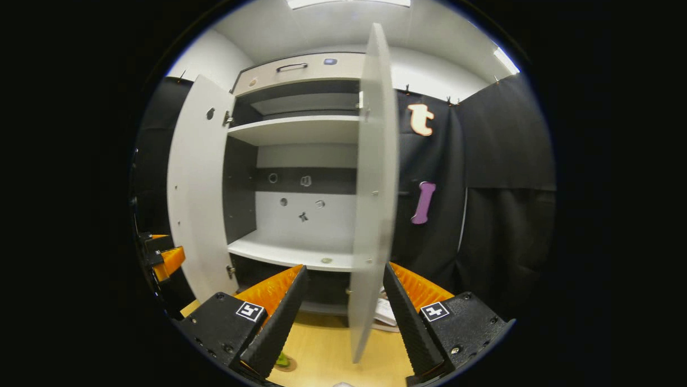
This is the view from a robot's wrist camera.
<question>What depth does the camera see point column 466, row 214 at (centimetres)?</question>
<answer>94.6 centimetres</answer>
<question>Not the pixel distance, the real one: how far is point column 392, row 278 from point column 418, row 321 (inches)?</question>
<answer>2.2 inches</answer>
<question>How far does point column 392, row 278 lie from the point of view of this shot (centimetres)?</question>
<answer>11.2 centimetres</answer>
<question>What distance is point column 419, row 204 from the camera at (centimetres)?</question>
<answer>98.2 centimetres</answer>
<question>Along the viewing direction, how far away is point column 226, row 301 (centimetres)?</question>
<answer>5.7 centimetres</answer>
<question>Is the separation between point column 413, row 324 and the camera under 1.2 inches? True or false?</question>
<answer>false</answer>
